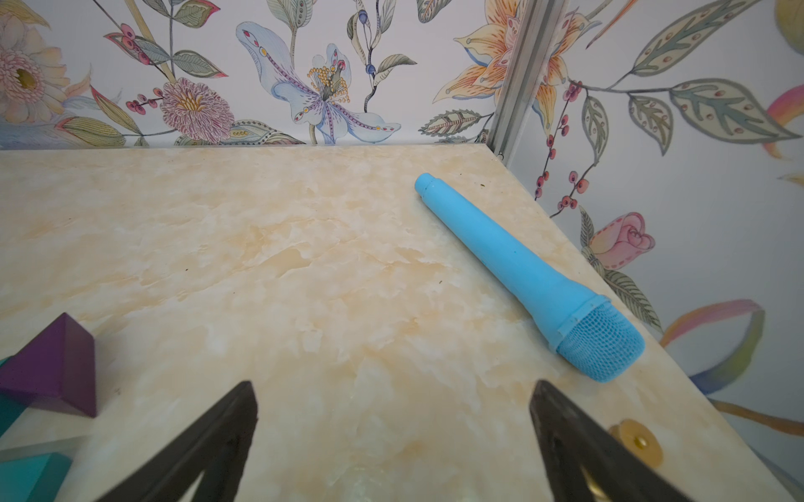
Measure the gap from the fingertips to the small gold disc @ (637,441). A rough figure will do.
Around 0.17 metres.
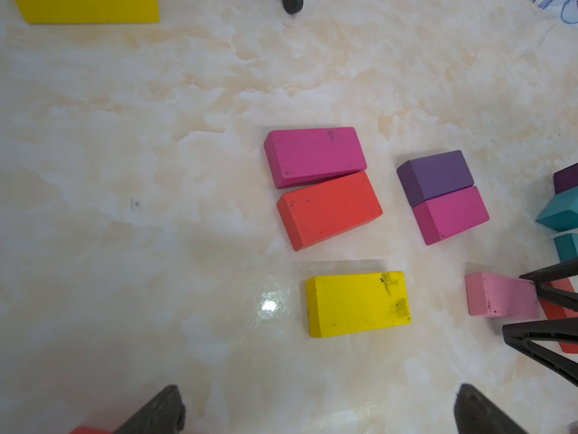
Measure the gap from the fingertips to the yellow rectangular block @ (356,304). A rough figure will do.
Around 0.07 metres.
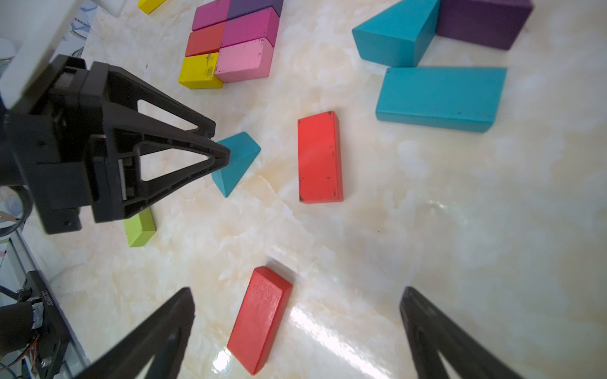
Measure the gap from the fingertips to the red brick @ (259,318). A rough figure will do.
Around 0.08 metres.
